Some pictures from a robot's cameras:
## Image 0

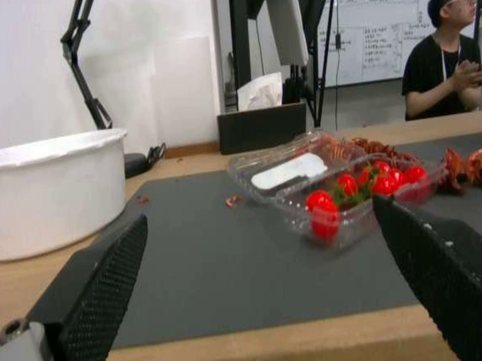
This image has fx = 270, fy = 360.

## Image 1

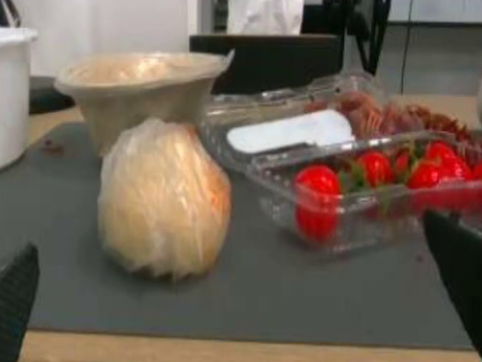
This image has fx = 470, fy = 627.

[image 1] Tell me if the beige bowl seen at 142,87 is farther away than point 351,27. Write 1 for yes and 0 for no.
0
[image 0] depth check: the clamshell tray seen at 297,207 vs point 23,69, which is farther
point 23,69
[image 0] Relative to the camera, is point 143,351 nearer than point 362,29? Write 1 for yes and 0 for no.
1
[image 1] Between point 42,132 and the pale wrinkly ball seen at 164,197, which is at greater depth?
point 42,132
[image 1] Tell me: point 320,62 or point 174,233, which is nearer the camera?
point 174,233
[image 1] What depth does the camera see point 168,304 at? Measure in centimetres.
23.6 centimeters
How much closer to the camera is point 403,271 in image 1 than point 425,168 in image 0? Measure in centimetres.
5.6 centimeters
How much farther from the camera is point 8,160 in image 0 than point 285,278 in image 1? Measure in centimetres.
15.1 centimeters
